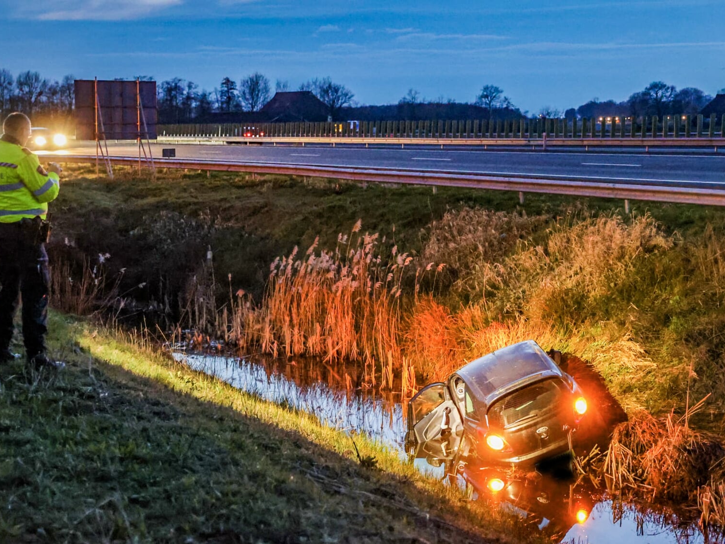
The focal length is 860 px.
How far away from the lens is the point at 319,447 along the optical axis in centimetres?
788

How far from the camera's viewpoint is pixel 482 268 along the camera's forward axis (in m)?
15.3

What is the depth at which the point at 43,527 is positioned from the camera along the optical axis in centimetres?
478

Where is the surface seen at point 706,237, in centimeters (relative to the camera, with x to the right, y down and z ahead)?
(521, -53, 1315)

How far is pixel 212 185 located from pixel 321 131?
2236 cm

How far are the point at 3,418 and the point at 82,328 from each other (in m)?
6.67

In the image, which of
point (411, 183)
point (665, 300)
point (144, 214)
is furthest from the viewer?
point (144, 214)

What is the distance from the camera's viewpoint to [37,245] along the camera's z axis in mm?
7639

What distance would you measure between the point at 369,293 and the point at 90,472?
11.1 metres

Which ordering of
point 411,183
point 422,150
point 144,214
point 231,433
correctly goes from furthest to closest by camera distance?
point 422,150
point 144,214
point 411,183
point 231,433

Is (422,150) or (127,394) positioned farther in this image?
(422,150)

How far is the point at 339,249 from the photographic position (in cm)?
1917

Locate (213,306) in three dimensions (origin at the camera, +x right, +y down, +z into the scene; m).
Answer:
(-2.95, 0.68, 16.97)

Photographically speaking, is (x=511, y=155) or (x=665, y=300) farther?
(x=511, y=155)

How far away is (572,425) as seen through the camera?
9.63 metres

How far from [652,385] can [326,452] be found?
534 cm

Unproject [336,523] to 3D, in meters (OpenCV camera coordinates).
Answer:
(-0.17, 1.62, 5.57)

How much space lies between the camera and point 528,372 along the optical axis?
9608 mm

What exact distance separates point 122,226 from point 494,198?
36.1 feet

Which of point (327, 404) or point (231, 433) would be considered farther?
point (327, 404)

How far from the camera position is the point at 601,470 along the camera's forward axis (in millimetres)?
10100

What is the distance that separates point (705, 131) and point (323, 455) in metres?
26.9

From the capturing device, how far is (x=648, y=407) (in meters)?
10.9
